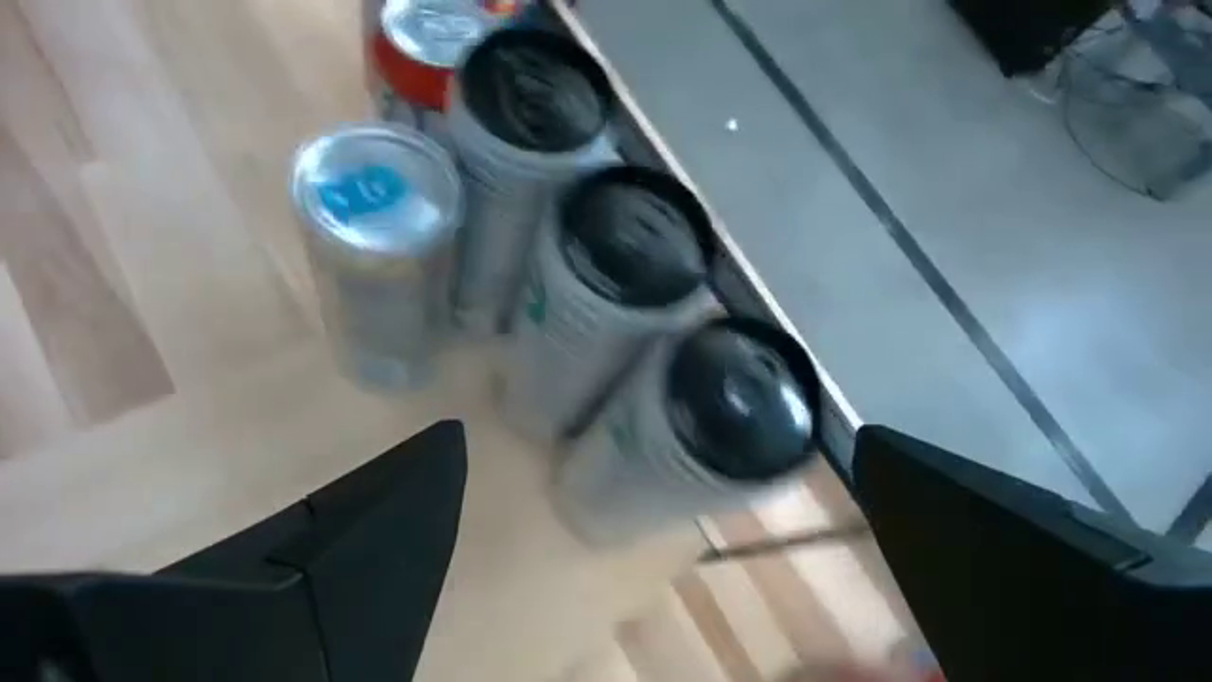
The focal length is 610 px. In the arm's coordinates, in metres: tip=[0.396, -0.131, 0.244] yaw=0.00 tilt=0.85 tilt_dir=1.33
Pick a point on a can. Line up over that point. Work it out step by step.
Can: pixel (375, 188)
Going straight down, the gripper lands at: (522, 567)
Offset right in the picture ~ -0.072 m
Offset up in the picture ~ 0.098 m
Picture right, in the arm's axes = (cos(yaw), sin(yaw)) = (cos(0.00), sin(0.00)) = (1.000, 0.000)
Picture up, in the arm's axes = (-sin(yaw), cos(yaw)) = (0.000, 1.000)
Move = offset right * picture right + offset up * picture up = -0.072 * (1.000, 0.000) + 0.098 * (0.000, 1.000) = (-0.072, 0.098) m
Goal = tip + move = (0.396, -0.131) + (-0.072, 0.098) = (0.324, -0.033) m
Length of the move = sqrt((-0.072)**2 + 0.098**2) = 0.122 m
Lined up already (within 0.02 m)? 0.122 >= 0.02, so no
